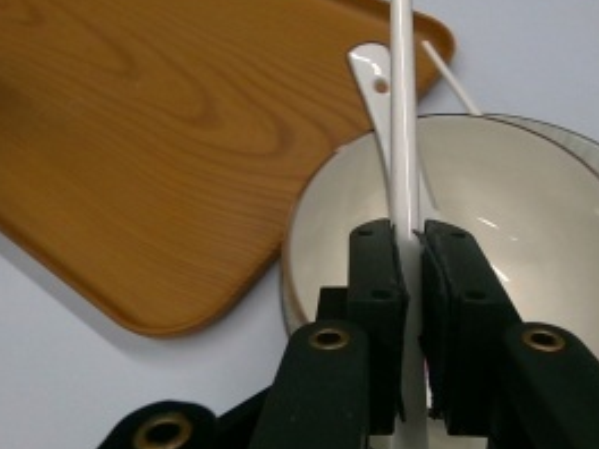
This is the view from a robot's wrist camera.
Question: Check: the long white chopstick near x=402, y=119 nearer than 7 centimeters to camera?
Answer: nope

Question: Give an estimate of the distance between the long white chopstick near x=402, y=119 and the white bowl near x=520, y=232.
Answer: 9 centimeters

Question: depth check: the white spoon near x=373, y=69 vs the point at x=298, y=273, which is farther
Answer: the white spoon near x=373, y=69

